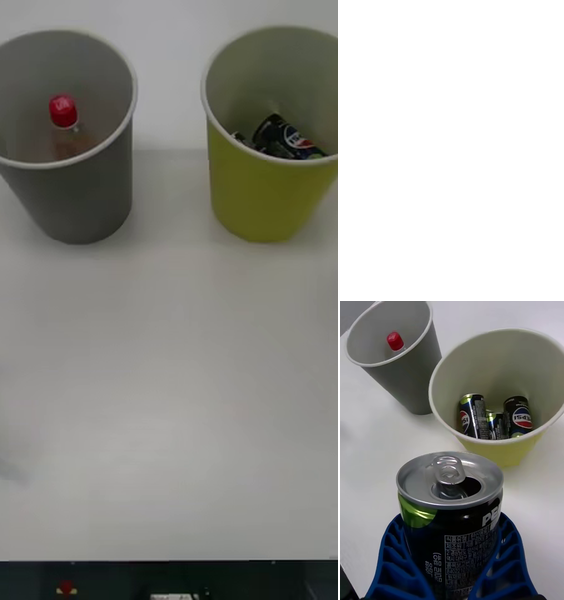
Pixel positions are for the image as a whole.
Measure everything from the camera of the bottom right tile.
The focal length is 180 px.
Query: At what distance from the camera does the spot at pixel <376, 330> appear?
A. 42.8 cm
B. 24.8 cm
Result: A.
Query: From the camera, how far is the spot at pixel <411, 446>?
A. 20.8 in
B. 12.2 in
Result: A.
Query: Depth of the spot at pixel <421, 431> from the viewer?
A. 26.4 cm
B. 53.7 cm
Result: B.
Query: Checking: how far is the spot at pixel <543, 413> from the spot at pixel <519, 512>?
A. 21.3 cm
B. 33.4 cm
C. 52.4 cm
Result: A.
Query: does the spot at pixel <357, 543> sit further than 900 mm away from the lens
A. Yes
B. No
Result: B.
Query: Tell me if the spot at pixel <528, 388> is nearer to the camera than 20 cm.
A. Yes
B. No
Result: B.
